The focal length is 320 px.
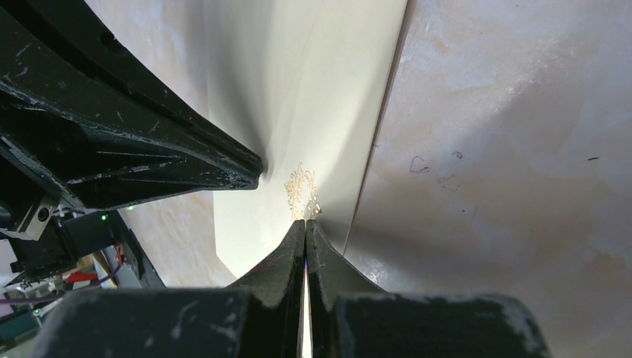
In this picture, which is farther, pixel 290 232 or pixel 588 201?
pixel 290 232

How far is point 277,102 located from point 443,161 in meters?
0.077

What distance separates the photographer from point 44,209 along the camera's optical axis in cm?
13.6

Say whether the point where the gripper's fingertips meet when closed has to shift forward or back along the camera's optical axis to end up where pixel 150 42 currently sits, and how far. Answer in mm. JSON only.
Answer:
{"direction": "forward", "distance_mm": 68}

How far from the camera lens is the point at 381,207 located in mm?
119

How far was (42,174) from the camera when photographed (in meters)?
0.122

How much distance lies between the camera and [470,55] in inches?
3.22

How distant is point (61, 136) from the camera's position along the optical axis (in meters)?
0.124

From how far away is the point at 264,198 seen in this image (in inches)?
6.87

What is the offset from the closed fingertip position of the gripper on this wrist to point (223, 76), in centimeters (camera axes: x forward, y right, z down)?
(1.8, -4.4, -7.5)

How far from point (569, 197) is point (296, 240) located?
7.9 centimetres

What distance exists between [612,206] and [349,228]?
3.26 inches

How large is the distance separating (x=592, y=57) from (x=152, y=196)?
0.165 m

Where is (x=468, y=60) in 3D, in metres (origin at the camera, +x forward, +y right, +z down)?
(0.083, 0.039, -0.031)

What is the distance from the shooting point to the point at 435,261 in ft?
0.362

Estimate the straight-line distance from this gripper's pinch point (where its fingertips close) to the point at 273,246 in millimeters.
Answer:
45

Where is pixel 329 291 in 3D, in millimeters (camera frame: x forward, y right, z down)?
(71, 3, 25)

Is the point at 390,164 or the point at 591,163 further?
the point at 390,164

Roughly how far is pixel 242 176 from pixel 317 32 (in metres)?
0.072

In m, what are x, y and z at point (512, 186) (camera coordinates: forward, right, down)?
(0.085, 0.052, 0.001)

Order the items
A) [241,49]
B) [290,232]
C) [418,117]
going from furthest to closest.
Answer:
[241,49] > [290,232] > [418,117]

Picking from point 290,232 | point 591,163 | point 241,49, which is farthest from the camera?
point 241,49

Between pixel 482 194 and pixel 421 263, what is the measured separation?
0.119 feet

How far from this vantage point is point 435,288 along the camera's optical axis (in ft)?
0.375

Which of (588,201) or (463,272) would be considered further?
(463,272)

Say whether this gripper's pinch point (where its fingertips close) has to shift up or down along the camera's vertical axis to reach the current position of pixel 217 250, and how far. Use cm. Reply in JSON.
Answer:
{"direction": "down", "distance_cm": 3.4}

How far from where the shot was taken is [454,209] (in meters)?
0.099
